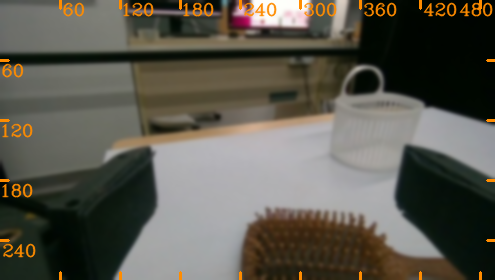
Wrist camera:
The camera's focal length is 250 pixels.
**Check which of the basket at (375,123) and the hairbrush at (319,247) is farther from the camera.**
basket

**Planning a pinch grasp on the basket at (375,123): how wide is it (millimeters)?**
124

